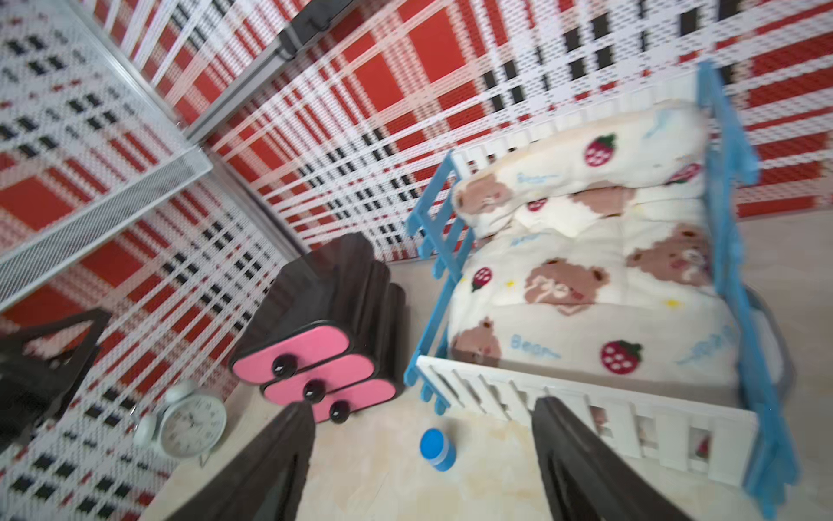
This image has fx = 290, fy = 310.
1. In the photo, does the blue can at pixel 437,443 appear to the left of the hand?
No.
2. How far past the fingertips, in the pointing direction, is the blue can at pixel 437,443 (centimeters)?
14.7 centimeters in the pointing direction.
